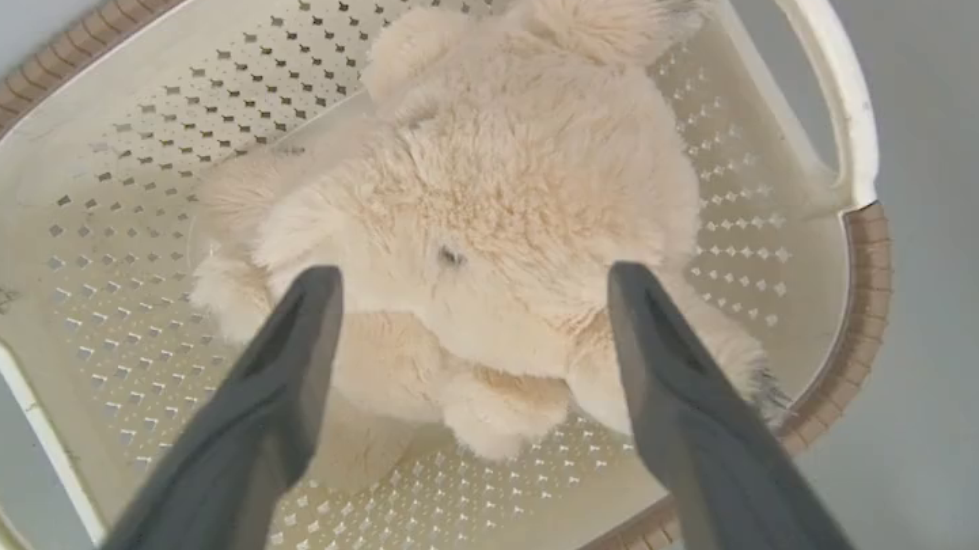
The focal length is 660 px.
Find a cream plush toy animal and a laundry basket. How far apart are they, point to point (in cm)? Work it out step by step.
Cream plush toy animal: pixel (519, 165), depth ≈ 18.3 cm
Laundry basket: pixel (42, 63), depth ≈ 21.9 cm
Difference across the image ≈ 16.2 cm
Depth difference = 21.9 - 18.3 = 3.6 cm
Distance = √(difference across the image² + depth difference²) = √(16.2² + 3.6²) = 16.6 cm
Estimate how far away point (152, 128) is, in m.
0.281
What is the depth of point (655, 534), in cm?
21.1
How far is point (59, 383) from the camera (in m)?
0.239
